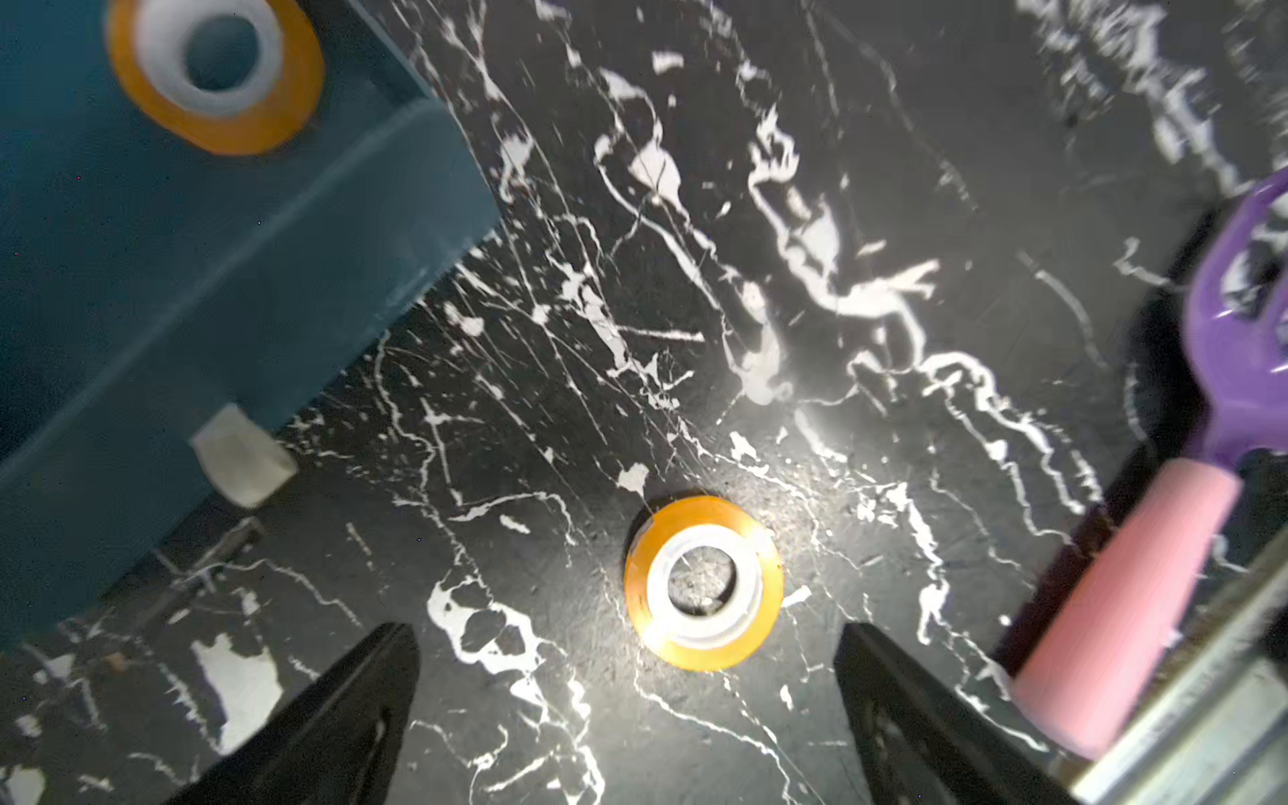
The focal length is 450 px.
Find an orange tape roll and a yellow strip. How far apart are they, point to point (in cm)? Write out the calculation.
Orange tape roll: pixel (695, 641), depth ≈ 15.2 cm
Yellow strip: pixel (704, 510), depth ≈ 15.2 cm
Difference across the image ≈ 4.2 cm
Depth difference = 15.2 − 15.2 = 0.0 cm
Total distance = √(difference across the image² + depth difference²) = √(4.2² + 0.0²) = 4.2 cm
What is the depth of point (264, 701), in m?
0.151
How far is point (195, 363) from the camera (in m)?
0.095
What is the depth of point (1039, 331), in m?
0.163
